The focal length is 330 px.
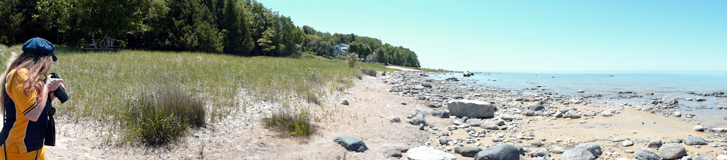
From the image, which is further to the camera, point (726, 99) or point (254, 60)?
point (254, 60)

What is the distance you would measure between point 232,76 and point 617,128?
36.5 feet

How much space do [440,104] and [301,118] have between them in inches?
276

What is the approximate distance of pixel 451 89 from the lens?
20.9 m

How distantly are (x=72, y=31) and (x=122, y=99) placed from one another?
1240 inches

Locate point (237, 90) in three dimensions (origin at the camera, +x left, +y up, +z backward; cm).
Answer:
(332, -29, -870)

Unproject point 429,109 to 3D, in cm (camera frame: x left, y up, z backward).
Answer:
(-216, -98, -1080)

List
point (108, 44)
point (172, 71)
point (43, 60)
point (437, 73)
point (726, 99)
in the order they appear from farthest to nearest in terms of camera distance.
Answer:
1. point (437, 73)
2. point (108, 44)
3. point (726, 99)
4. point (172, 71)
5. point (43, 60)

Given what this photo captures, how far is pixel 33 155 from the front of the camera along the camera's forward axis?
259cm

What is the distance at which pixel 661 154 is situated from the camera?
5.55 m

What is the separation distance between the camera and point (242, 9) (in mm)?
46094

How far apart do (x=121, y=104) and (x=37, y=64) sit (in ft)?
11.9

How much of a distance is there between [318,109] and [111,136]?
4379 millimetres

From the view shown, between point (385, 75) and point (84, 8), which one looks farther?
point (385, 75)

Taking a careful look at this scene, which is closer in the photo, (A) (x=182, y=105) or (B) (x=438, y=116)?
(A) (x=182, y=105)

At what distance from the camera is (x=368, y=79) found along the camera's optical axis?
22.1 m

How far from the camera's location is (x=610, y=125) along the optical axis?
863cm

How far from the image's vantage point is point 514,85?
2773 centimetres

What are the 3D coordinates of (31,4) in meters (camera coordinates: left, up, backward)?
(31.58, 7.16, -31.33)

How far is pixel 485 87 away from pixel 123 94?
919 inches

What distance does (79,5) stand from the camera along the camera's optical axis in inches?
1021

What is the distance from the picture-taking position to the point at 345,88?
13.0 m

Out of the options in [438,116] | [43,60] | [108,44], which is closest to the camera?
[43,60]
